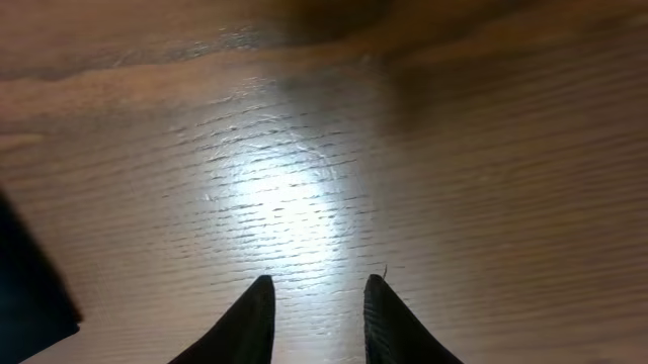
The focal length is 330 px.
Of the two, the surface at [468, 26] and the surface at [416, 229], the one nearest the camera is the surface at [468, 26].
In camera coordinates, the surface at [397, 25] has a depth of 4.3 inches.
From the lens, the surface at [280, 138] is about 5.1 inches away.
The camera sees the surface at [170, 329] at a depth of 7.2 inches.
